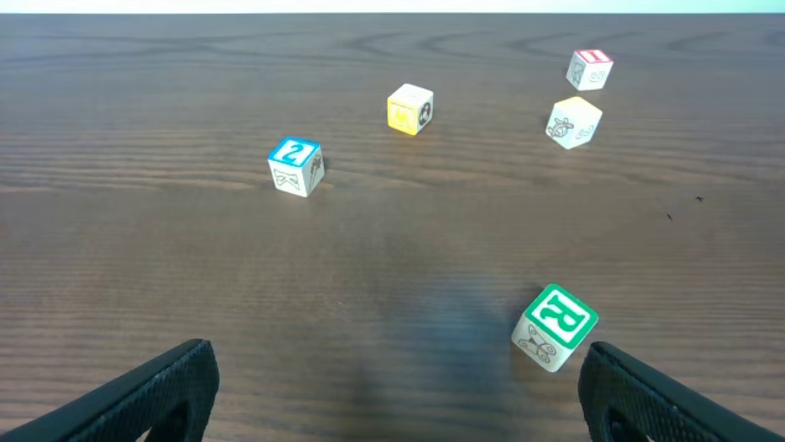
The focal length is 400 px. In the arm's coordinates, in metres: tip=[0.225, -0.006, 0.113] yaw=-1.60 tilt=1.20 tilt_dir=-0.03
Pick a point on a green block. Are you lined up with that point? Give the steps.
Green block: at (555, 325)
Going straight down, the gripper lands: below the picture
Gap right in the picture: about 0.083 m
Gap up in the picture: about 0.058 m
Picture right, in the arm's axes = (cos(yaw), sin(yaw)) = (cos(-1.60), sin(-1.60)) = (-0.029, -1.000)
Picture up, in the arm's axes = (-sin(yaw), cos(yaw)) = (1.000, -0.029)
Move = gap right * picture right + gap up * picture up = 0.083 * (-0.029, -1.000) + 0.058 * (1.000, -0.029) = (0.056, -0.085) m
Goal = tip + move = (0.225, -0.006) + (0.056, -0.085) = (0.281, -0.091) m
Length of the move = sqrt(0.056^2 + (-0.085)^2) = 0.102 m
Lined up (within 0.02 m)? 0.102 >= 0.02, so no
